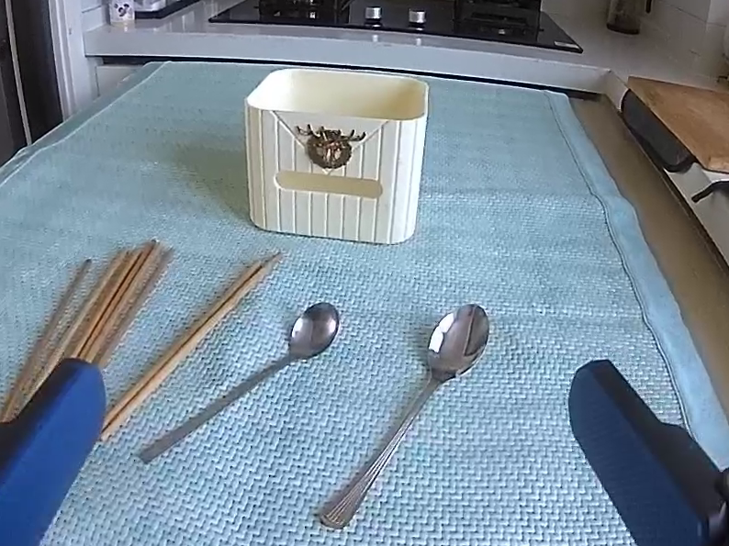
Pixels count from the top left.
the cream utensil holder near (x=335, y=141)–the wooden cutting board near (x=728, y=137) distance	52.2cm
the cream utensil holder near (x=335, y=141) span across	15.7cm
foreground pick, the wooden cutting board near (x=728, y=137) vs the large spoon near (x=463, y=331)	the large spoon
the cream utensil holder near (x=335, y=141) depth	48.1cm
